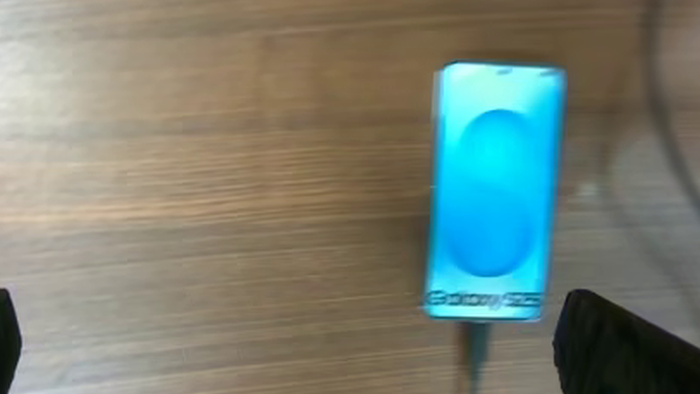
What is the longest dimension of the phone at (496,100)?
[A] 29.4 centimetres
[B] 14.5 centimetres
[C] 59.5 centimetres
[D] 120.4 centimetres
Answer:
B
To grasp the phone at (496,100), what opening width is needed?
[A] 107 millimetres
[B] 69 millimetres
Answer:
B
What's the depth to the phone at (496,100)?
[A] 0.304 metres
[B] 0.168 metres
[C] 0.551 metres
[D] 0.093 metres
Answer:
A
